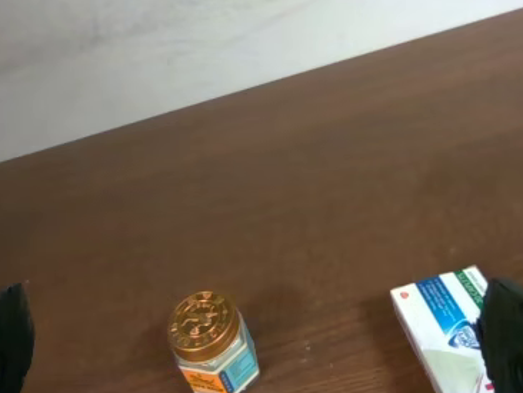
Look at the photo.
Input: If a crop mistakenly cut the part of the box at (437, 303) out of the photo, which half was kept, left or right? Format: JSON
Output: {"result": "left"}
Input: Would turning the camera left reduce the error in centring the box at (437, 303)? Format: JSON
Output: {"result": "no"}
